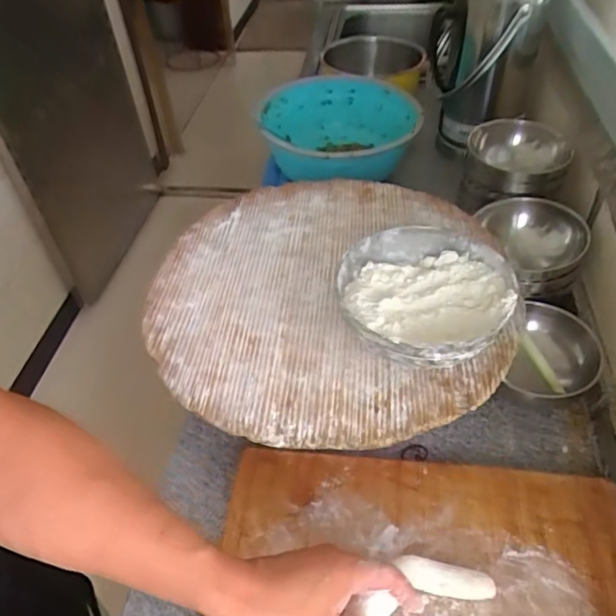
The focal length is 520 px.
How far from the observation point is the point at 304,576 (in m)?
0.386

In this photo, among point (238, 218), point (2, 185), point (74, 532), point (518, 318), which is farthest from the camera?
point (2, 185)

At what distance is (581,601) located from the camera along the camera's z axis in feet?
1.520

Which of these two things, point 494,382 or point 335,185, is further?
point 335,185

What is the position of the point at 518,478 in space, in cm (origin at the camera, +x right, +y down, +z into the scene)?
(21.8, 17.6, 53.7)

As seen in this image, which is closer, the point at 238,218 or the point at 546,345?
the point at 546,345

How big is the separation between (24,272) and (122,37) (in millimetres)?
1250

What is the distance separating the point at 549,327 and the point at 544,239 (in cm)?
12.6

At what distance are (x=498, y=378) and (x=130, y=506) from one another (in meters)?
0.354

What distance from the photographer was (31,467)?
0.362 metres

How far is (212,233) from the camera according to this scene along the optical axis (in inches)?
27.93

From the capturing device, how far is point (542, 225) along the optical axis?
68.9 centimetres

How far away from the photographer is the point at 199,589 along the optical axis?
0.370 m

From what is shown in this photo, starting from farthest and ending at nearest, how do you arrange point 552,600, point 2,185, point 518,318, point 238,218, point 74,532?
1. point 2,185
2. point 238,218
3. point 518,318
4. point 552,600
5. point 74,532

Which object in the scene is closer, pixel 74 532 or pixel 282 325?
pixel 74 532

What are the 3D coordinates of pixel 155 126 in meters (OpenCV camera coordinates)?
(-0.732, -0.869, 2.490)

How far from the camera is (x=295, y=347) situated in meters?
0.557

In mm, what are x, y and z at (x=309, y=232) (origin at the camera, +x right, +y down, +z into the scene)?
(2, -101, 689)

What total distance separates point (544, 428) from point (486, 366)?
0.150 m

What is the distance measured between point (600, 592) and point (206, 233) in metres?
0.590

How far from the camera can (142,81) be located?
95.83 inches

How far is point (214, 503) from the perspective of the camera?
1.888ft

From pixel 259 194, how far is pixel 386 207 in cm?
18.5
